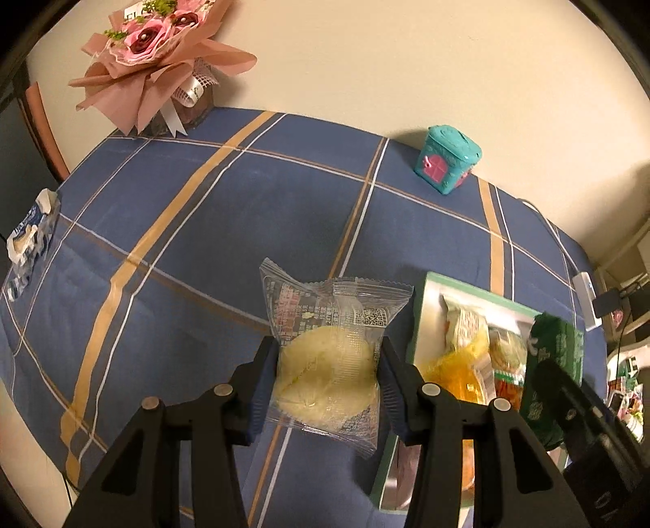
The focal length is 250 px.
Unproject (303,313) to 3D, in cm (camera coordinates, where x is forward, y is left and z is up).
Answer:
(11.5, 0.9, -1.6)

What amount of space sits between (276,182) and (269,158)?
0.195 ft

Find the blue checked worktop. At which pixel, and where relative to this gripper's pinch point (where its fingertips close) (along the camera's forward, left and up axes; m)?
(243,228), offset (0.140, 0.092, 0.093)

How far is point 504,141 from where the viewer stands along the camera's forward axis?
0.31 metres

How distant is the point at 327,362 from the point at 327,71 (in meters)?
0.45

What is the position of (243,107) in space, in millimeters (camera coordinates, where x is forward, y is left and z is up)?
(410, 168, 359)

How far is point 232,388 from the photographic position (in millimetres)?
76

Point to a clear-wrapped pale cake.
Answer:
[325, 365]

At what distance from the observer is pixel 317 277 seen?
0.25 meters

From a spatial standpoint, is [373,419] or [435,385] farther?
[373,419]

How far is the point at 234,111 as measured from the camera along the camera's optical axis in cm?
40.3

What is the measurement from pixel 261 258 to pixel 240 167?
160 millimetres

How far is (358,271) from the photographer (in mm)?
261

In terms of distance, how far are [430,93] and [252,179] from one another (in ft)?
1.07

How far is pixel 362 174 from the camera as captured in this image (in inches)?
13.16

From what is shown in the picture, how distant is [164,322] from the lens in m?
0.21

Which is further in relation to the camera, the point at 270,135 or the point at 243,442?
the point at 270,135

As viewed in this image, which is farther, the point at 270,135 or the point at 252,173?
the point at 270,135

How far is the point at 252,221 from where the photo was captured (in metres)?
0.28
